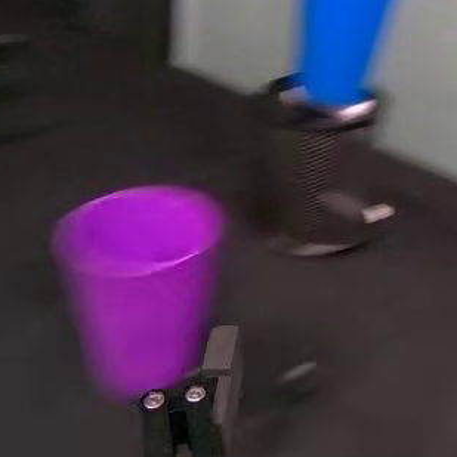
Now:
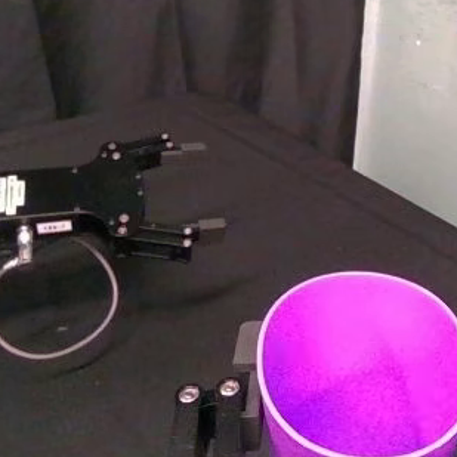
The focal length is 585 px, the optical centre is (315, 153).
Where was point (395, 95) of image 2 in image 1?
[216, 16]
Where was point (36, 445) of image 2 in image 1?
out of view
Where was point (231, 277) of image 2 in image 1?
[31, 125]
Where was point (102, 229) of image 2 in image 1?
out of view
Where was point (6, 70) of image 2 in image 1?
out of view
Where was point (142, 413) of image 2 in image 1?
out of view
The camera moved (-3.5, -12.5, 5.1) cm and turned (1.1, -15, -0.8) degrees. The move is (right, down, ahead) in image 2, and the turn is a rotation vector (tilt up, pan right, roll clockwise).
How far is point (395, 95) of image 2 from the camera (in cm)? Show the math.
Same point in image 1: (216, 16)
Lens distortion: small
Without the rotation = (216, 16) rotated by (-1.1, 15, 0.8) degrees = (372, 29)
Shift in y = 29 - 95 = -66 px
Pixels from centre = 29 - 153 = -124 px
Depth = (focal length * move down - pixels from centre * move ahead) / shift = (585 * (-12.5) - (-124) * 5.1) / (-66) = (-7312.5 - (-632.4)) / (-66) = -6680.1 / (-66) = 101.2 cm
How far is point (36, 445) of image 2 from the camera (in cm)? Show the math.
Same point in image 1: out of view, so can't triangulate
Estimated depth ~ 35.2 cm
